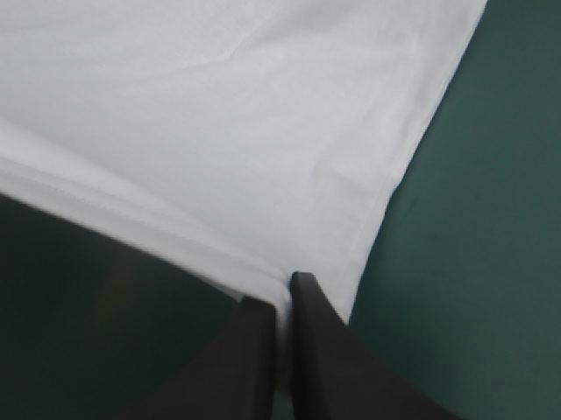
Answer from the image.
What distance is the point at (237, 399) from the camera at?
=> Somewhere near 6.4 cm.
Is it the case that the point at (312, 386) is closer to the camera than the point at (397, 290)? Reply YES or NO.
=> YES
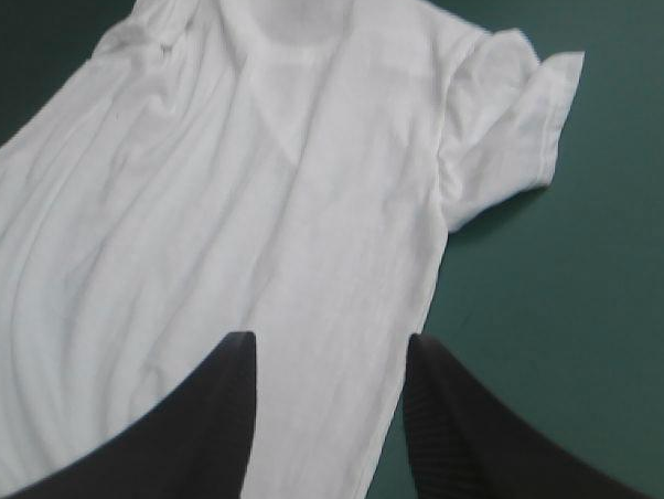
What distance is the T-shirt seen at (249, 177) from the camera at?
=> Somewhere near 43.5 cm.
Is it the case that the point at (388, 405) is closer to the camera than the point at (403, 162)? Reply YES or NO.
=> YES
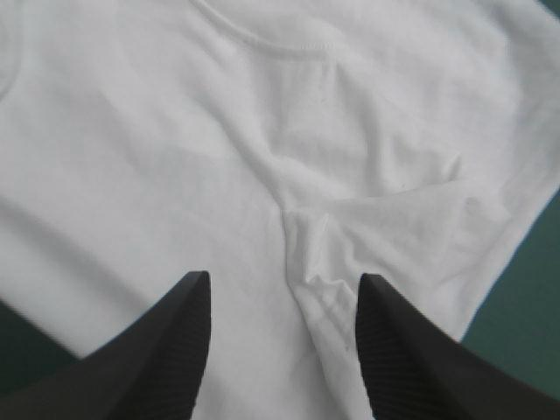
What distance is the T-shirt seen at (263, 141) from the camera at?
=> Somewhere near 26.8 cm.
